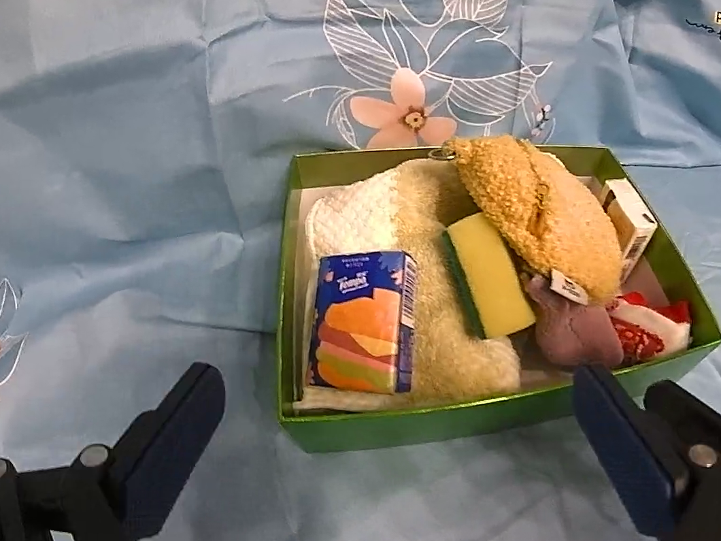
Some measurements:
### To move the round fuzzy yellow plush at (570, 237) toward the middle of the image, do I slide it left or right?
Left.

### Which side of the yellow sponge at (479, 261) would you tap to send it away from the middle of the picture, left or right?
Left.

